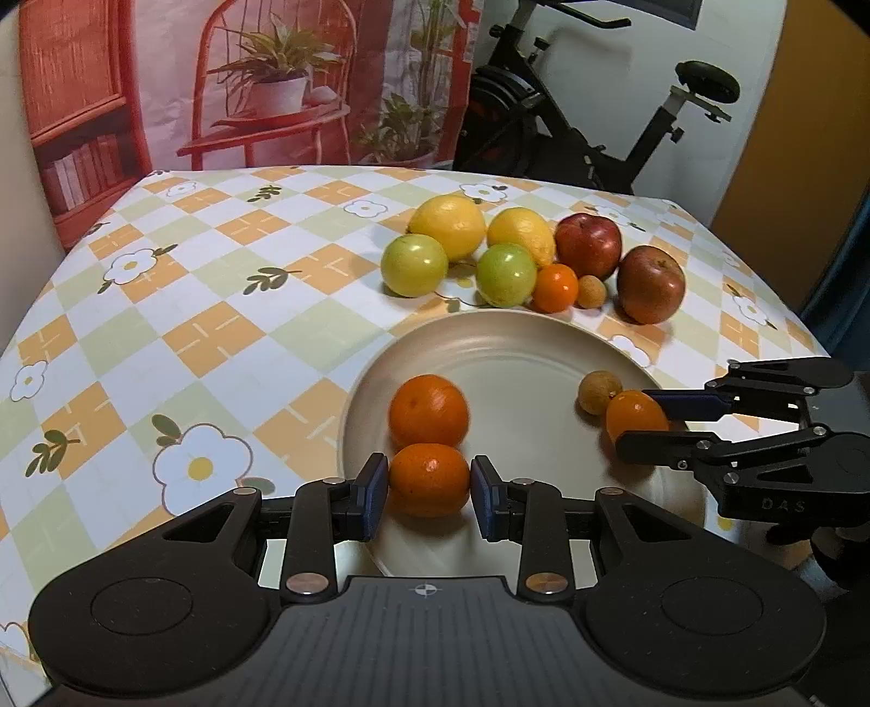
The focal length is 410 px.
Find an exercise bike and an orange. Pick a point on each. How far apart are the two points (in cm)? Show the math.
Exercise bike: pixel (499, 138), depth ≈ 125.4 cm
Orange: pixel (430, 477), depth ≈ 14.9 cm
Offset across the image ≈ 88.3 cm
Depth offset = 125.4 - 14.9 = 110.5 cm
Distance = √(offset across the image² + depth offset²) = √(88.3² + 110.5²) = 141.4 cm
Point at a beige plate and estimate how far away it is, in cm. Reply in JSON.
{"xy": [517, 366], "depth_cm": 25.0}
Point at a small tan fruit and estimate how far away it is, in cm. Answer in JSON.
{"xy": [599, 386], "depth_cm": 21.9}
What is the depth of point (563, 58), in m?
1.152
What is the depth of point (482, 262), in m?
0.281
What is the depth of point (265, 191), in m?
0.400
